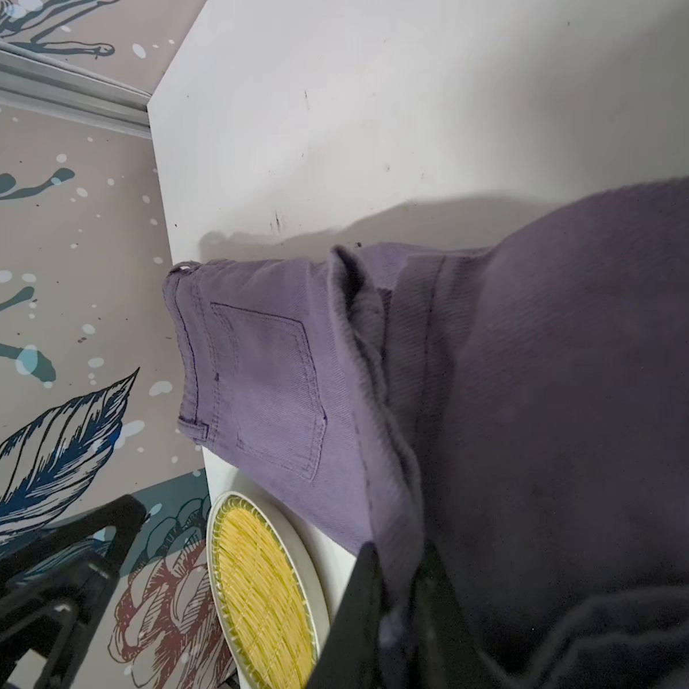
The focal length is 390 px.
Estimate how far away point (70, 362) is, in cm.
44.9
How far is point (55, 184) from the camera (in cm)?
45.6
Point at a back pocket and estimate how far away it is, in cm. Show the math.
Pixel: (271, 420)
Edges: (266, 314), (270, 462)
Apparent span = √((270 − 266)² + (462 − 314)²) = 148 px
Actual span ≈ 11.8 cm
Depth = focal length × actual span ÷ apparent span = 390 × 11.8 ÷ 148 = 31.1 cm
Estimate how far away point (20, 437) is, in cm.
41.2
